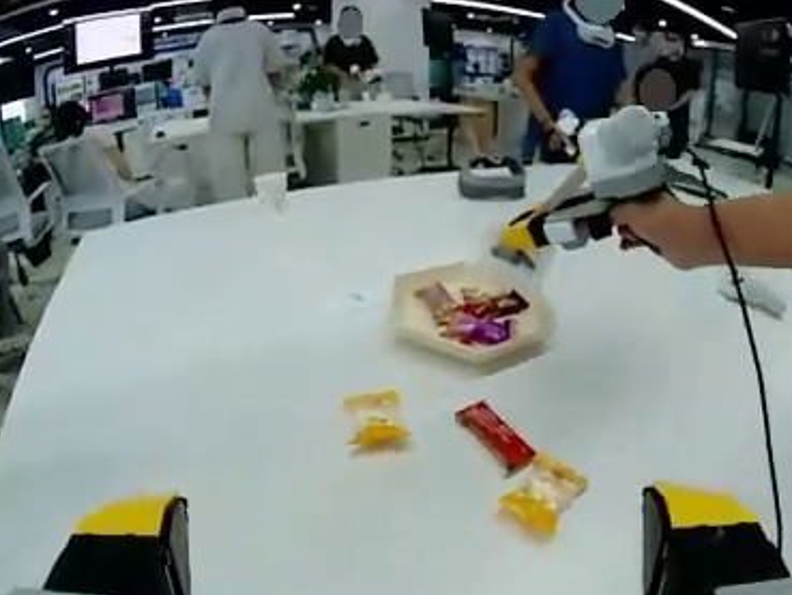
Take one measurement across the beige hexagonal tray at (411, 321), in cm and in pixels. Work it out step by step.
Physical span: about 20.5 cm
Opposite edges: (389, 314), (552, 314)
Span in pixels = 552 - 389 = 163 px
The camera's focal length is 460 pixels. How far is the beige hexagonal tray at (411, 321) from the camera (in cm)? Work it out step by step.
Distance from the camera = focal length * physical span / span in pixels = 460 * 20.5 / 163 = 57.9 cm
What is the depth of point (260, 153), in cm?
226.4
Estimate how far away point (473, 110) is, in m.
3.726
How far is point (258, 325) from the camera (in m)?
0.559
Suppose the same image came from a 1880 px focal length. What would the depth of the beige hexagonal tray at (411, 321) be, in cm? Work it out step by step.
Distance from the camera = focal length * physical span / span in pixels = 1880 * 20.5 / 163 = 236.4 cm
